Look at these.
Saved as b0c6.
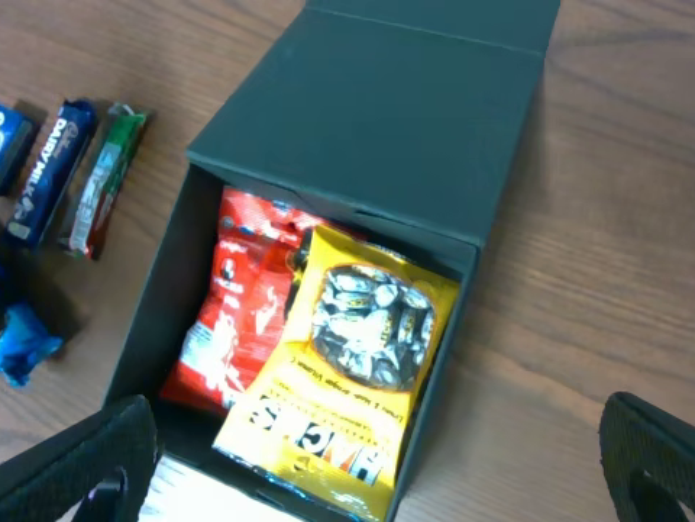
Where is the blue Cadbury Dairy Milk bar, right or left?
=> left
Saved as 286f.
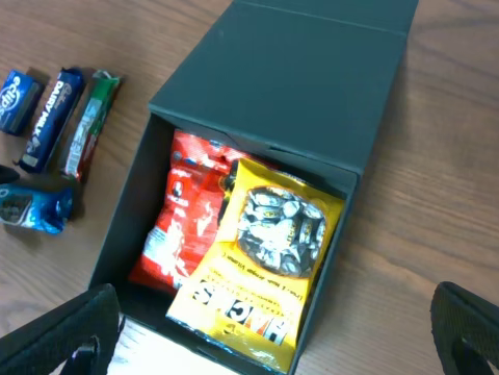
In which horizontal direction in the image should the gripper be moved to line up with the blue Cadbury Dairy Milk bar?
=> left
